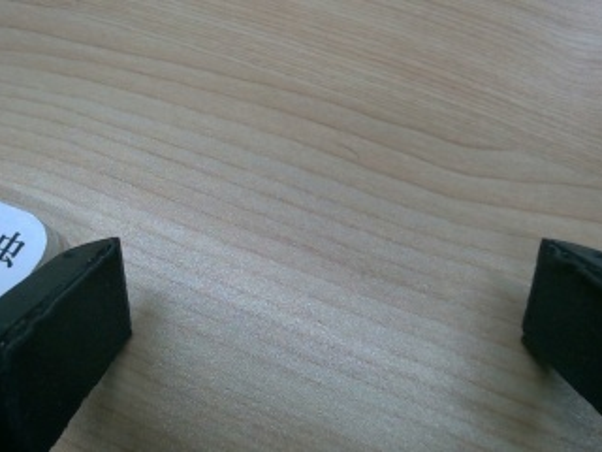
Input: Tell me how far into the scene pixel column 253, row 102 sits, measured from the camera.
Output: Pixel column 253, row 102 lies at roughly 12 cm from the camera.
Input: I want to know how far pixel column 181, row 223 is from the camera.
Output: The z-distance from the camera to pixel column 181, row 223 is 11 cm.
Input: Give me the depth of pixel column 168, row 110.
Output: The depth of pixel column 168, row 110 is 12 cm.
Input: What's the as-the-crow-flies distance from pixel column 253, row 102 to pixel column 181, row 223?
Output: The actual distance between pixel column 253, row 102 and pixel column 181, row 223 is close to 4 cm.
